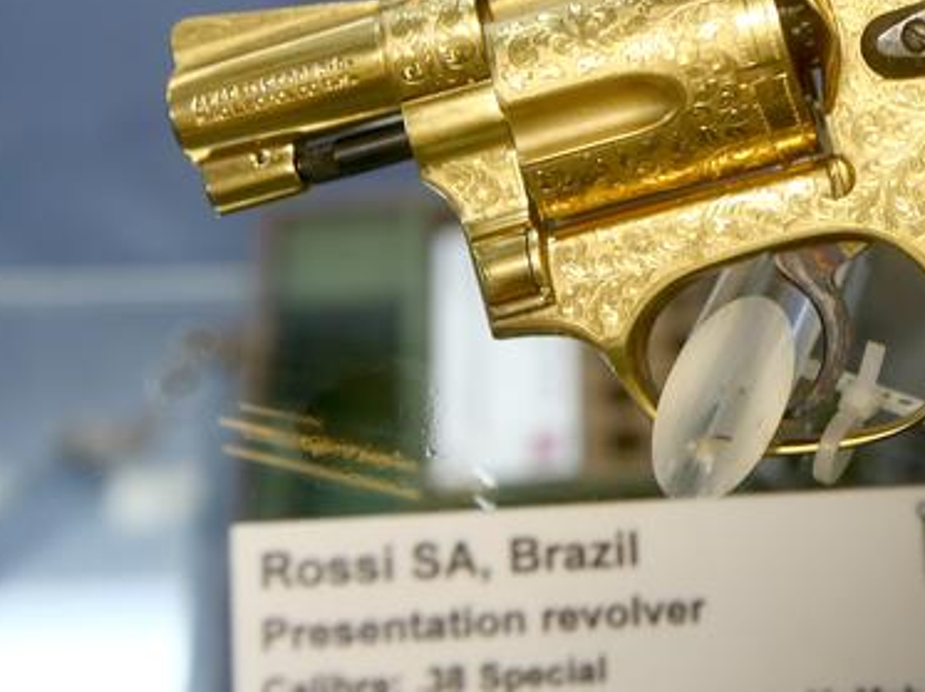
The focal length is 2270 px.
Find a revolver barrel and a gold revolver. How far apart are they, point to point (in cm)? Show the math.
Revolver barrel: at (283, 100), depth ~ 31.2 cm
Gold revolver: at (841, 157), depth ~ 30.5 cm
Difference across the image ~ 7.7 cm
Depth difference = 31.2 - 30.5 = 0.7 cm
Straight-line distance = sqrt(difference across the image**2 + depth difference**2) = sqrt(7.7**2 + 0.7**2) = 7.7 cm
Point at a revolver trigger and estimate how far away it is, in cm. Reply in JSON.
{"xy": [827, 311], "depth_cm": 31.5}
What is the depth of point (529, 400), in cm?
35.3
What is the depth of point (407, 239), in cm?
36.6
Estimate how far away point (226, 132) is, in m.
0.315
